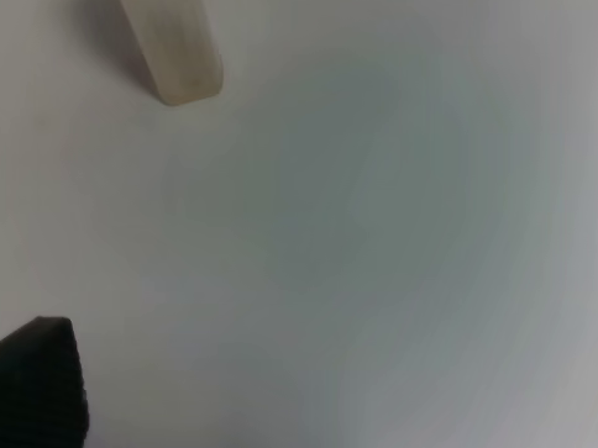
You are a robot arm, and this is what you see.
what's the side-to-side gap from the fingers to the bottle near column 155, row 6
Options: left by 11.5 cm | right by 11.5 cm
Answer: left by 11.5 cm
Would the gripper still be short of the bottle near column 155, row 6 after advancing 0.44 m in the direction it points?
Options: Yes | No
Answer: No
